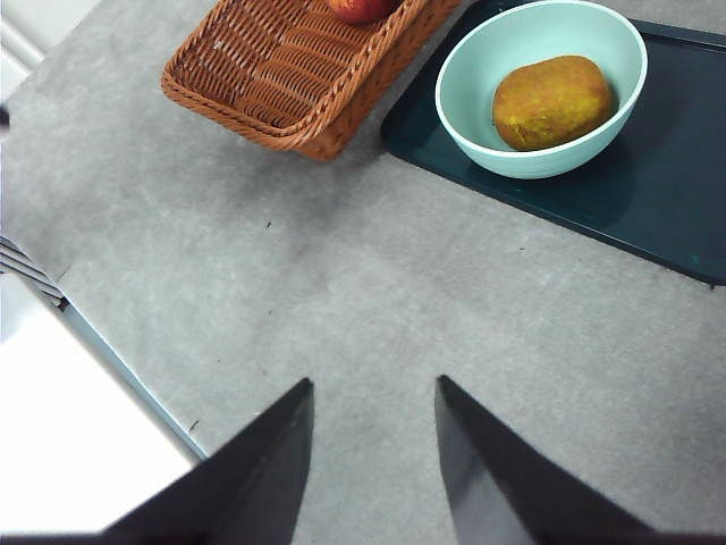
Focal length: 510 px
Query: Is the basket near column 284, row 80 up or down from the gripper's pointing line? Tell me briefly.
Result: Shift up.
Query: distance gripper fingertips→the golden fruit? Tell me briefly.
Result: Something like 24.8 cm.
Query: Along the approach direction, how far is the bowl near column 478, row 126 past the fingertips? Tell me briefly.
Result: The bowl: 25.9 cm.
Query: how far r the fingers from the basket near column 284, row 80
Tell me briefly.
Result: Around 40.2 cm, I'd say.
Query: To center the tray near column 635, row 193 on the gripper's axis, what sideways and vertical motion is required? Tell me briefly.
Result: Just 15.9 cm to the right and 0.3 cm up.
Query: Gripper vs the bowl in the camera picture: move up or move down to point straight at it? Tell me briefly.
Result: Move up in the image.
